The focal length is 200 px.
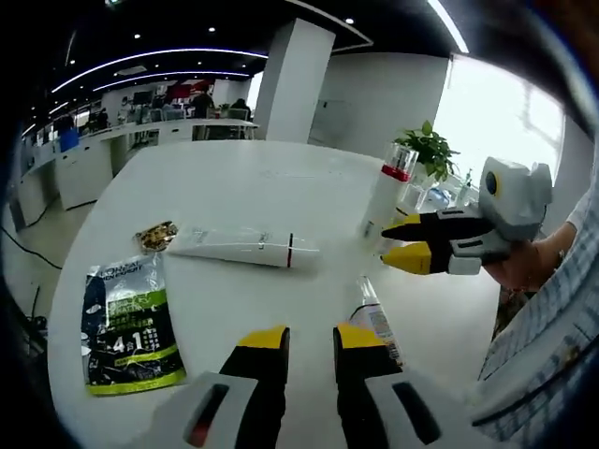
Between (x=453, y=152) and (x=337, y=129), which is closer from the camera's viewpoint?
(x=453, y=152)

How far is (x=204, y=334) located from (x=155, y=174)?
0.447 meters

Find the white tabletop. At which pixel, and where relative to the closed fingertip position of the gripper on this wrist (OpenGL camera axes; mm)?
(234, 178), offset (-171, 185, -300)

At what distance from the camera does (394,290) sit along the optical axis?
23.1 cm

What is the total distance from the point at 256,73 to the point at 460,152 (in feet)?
16.812

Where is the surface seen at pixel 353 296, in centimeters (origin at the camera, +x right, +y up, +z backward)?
(5.1, -6.8, -21.2)

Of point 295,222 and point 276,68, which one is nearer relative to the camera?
point 295,222

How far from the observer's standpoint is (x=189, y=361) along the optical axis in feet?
0.356

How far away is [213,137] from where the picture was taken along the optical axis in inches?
100.49

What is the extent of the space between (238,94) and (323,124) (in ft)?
10.018

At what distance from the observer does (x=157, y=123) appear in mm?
1719

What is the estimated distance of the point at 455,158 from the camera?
1696 mm

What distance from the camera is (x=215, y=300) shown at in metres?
0.165

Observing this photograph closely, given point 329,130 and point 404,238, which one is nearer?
point 404,238

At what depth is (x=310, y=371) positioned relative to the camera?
0.130m

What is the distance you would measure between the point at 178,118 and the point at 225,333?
12.951ft

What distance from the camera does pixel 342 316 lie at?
18.5 cm

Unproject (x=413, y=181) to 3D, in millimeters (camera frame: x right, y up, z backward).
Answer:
(565, 290, -929)
